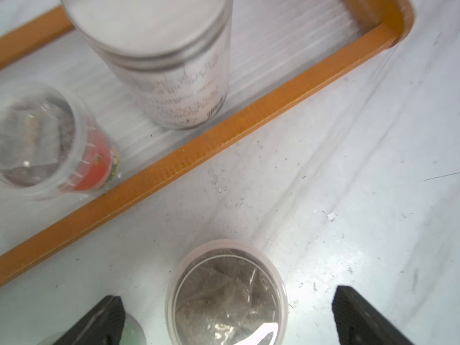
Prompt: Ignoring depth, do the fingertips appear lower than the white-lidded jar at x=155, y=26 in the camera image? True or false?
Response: true

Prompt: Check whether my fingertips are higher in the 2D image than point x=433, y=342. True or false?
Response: true

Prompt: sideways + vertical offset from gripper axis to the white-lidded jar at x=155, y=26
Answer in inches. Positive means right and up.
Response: [-1.0, 3.9]

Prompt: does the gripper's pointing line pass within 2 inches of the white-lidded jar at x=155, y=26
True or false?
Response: false

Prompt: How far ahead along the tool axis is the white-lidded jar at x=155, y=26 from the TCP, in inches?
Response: 2.1

